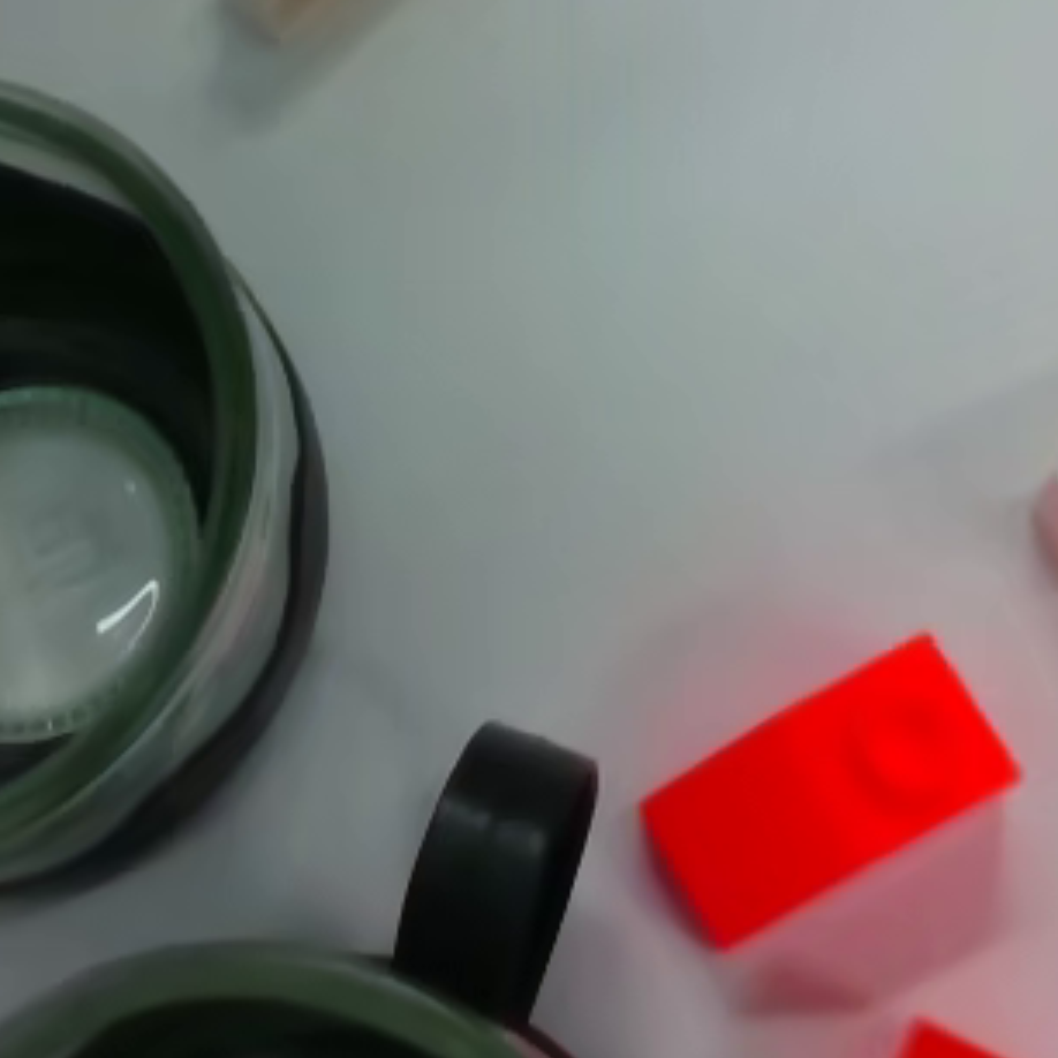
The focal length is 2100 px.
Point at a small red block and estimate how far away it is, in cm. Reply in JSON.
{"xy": [890, 748], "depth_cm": 19.7}
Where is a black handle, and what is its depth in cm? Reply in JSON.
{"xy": [506, 834], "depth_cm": 17.5}
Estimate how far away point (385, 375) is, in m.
0.234
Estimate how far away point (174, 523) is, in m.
0.232
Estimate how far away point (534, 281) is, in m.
0.233
